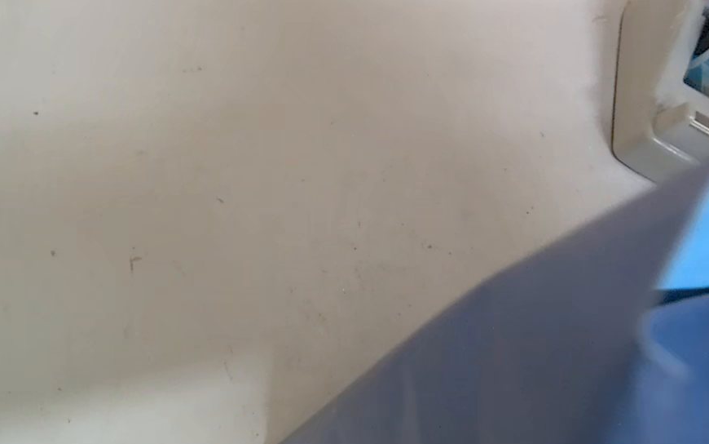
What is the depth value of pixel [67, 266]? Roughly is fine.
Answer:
Around 0.21 metres
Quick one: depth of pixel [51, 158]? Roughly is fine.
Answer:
Around 0.22 metres
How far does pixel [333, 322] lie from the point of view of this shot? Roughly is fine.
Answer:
Around 0.24 metres
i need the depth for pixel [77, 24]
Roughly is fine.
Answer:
Around 0.24 metres
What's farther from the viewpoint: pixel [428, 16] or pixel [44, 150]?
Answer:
Pixel [428, 16]
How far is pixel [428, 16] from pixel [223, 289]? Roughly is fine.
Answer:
Around 0.18 metres
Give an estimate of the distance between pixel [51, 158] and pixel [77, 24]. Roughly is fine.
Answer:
Around 0.06 metres
